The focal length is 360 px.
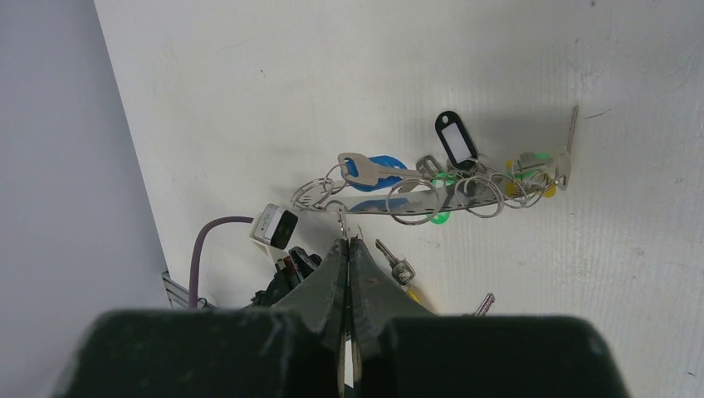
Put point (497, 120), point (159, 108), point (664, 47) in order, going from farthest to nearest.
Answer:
point (159, 108), point (497, 120), point (664, 47)

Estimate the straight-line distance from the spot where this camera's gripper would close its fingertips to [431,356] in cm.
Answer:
11.9

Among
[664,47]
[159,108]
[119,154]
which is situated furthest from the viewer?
[119,154]

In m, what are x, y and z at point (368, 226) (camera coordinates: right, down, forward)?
(0.016, 0.026, 0.379)

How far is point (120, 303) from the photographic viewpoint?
822 millimetres

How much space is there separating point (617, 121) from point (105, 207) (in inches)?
35.45

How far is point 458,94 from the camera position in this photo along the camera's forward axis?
0.900ft

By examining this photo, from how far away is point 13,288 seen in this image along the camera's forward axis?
26.67 inches

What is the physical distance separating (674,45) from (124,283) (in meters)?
0.985

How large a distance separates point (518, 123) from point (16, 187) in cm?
85.3

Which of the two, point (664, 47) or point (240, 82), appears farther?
point (240, 82)

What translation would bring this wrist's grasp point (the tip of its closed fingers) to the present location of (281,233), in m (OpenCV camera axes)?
(-0.079, 0.018, 0.260)

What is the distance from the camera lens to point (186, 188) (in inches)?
25.60

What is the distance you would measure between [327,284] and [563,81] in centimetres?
21.8

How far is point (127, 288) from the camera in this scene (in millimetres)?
829

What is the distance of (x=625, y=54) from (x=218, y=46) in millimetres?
433

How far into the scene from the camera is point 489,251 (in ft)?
0.976

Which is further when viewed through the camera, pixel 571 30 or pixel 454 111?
pixel 454 111

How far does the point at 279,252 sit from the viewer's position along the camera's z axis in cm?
40.2

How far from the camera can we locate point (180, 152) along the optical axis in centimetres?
62.5

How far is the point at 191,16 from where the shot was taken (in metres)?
0.482

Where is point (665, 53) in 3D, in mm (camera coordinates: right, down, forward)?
(170, -81, 193)

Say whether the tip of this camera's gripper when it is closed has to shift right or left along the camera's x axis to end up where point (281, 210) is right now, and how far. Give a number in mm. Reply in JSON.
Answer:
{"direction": "left", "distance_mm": 81}

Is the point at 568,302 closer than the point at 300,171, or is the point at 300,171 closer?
the point at 568,302

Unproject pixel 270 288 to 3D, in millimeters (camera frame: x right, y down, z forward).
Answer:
(-88, 93, 381)

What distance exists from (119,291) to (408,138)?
81.6 cm

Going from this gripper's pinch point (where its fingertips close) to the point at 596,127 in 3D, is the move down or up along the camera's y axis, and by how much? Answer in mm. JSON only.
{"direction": "up", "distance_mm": 65}
